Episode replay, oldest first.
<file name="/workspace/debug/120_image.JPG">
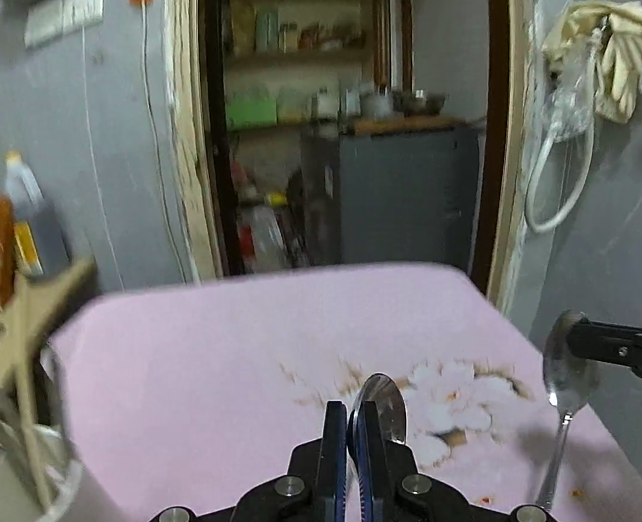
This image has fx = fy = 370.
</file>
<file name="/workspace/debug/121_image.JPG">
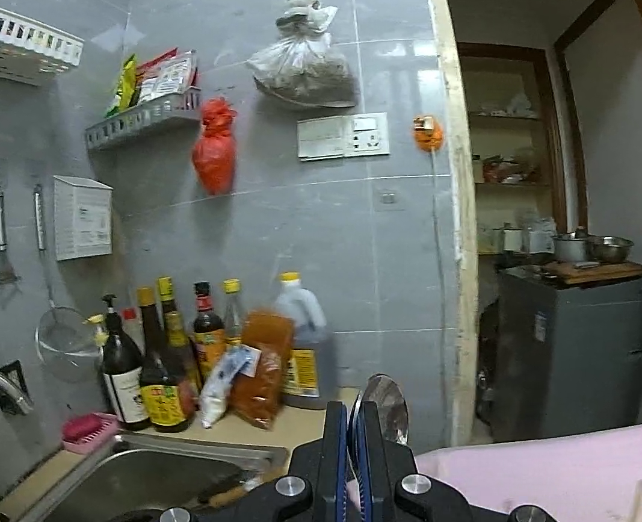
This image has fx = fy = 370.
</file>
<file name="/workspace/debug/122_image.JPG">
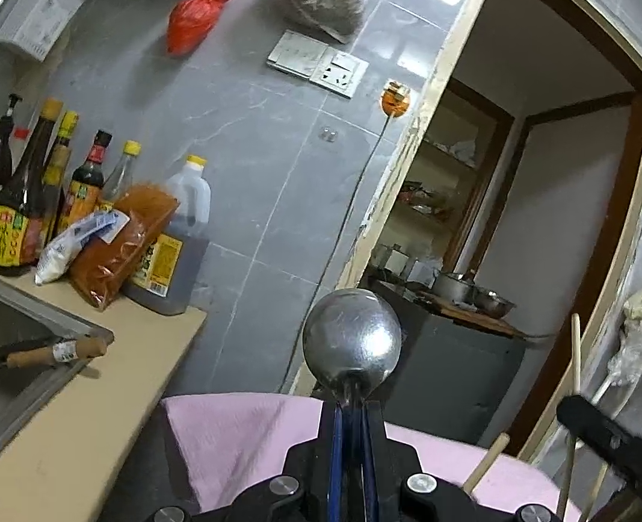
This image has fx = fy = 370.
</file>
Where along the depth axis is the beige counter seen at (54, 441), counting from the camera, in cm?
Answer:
Roughly 20.6 cm.
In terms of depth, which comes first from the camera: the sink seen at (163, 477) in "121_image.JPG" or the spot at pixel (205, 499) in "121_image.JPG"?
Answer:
The spot at pixel (205, 499) in "121_image.JPG".
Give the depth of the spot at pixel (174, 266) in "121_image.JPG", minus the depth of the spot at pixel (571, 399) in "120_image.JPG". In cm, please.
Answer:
61.5 cm.
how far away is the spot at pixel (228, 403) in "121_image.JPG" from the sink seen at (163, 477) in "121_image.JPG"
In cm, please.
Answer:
Roughly 19.5 cm.
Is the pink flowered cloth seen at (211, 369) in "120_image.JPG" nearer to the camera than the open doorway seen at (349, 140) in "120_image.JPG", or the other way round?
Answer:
The pink flowered cloth.
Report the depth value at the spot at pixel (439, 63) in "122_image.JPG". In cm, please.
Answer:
Roughly 65.6 cm.
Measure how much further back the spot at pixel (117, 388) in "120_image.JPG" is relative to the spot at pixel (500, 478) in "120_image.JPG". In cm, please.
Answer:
Roughly 9.5 cm.
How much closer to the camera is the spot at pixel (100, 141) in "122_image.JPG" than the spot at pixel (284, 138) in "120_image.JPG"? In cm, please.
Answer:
137.1 cm.
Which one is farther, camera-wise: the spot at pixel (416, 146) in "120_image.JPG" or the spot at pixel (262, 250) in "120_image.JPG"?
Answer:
The spot at pixel (262, 250) in "120_image.JPG".
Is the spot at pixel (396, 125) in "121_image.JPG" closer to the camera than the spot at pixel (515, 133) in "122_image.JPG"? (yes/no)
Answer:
Yes.
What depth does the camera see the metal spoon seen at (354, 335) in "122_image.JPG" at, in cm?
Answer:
Roughly 13.6 cm.
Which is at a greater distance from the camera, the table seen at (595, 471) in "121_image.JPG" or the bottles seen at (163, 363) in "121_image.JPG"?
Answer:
The bottles.
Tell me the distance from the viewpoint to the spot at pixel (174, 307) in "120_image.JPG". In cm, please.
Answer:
Roughly 39.1 cm.
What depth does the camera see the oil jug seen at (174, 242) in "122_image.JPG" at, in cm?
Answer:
Roughly 53.9 cm.
